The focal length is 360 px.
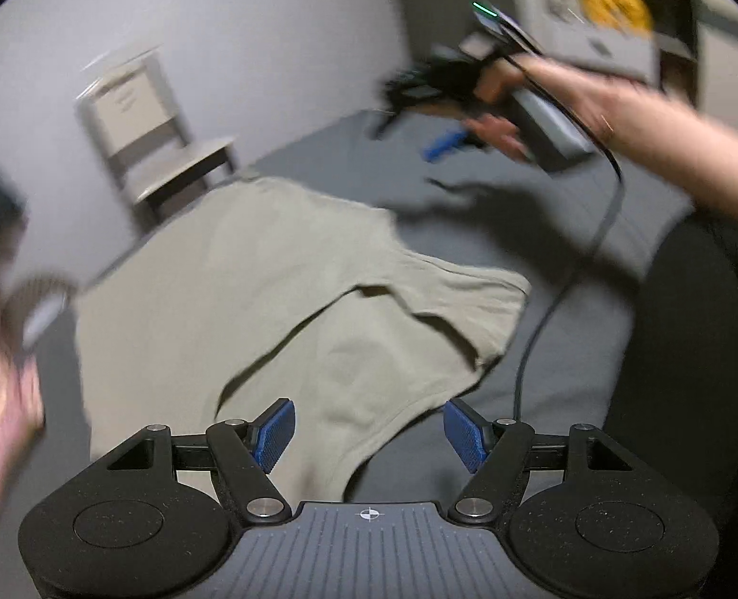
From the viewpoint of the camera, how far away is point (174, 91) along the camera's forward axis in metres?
1.239

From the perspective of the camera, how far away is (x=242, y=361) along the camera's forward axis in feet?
0.914

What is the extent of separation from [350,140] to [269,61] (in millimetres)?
1391

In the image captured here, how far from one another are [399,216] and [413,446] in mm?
268

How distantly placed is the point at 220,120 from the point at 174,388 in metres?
1.633

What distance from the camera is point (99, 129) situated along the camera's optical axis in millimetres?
1050

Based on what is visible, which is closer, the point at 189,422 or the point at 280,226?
the point at 189,422

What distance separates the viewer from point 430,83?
11.51 inches

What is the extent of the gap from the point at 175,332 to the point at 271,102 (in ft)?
5.599

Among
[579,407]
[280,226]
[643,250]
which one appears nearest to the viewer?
[579,407]

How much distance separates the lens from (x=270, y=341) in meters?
0.289

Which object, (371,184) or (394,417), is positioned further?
(371,184)

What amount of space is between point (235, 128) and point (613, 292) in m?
1.775

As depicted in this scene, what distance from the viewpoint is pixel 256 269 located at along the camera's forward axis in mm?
365

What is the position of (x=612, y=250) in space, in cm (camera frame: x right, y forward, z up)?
(24.8, 30.0, 5.3)

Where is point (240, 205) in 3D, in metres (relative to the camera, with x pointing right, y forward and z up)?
(-0.183, 0.475, 0.136)

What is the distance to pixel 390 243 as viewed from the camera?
1.178 feet

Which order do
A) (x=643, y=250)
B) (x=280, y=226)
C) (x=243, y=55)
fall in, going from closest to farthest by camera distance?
(x=643, y=250) → (x=280, y=226) → (x=243, y=55)

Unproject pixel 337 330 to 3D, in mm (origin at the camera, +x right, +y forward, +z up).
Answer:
(-25, 284, -25)

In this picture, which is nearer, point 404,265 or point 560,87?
point 560,87

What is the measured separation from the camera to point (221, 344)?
11.72 inches

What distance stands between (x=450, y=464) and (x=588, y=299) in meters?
0.187

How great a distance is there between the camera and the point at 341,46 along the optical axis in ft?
5.653
